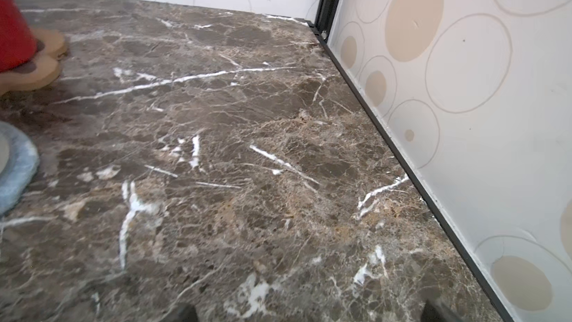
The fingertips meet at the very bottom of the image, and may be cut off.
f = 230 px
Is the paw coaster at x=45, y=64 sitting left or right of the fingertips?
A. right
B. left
B. left
